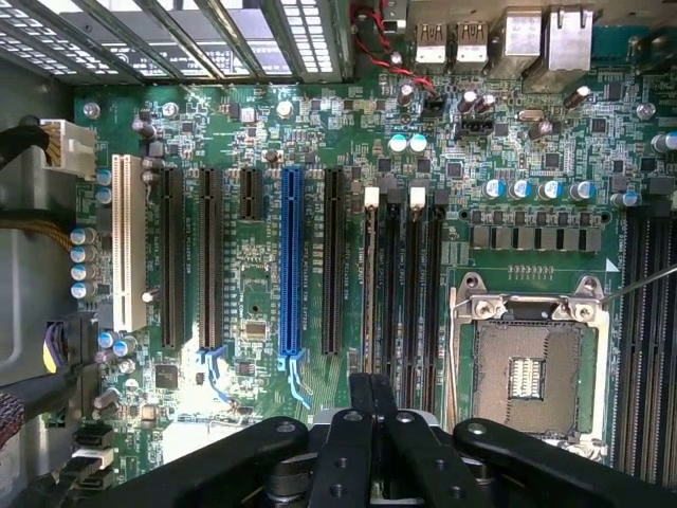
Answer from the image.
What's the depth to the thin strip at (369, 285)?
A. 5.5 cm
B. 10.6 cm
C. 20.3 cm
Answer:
C. 20.3 cm
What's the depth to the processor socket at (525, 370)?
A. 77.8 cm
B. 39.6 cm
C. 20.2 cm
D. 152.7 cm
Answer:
C. 20.2 cm
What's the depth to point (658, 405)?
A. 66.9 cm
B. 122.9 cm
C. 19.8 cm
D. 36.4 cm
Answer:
C. 19.8 cm
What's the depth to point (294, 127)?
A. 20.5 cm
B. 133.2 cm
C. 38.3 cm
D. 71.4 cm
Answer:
A. 20.5 cm
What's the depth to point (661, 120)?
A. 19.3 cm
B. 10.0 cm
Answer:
A. 19.3 cm
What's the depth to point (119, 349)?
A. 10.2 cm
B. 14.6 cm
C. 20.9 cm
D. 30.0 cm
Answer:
C. 20.9 cm
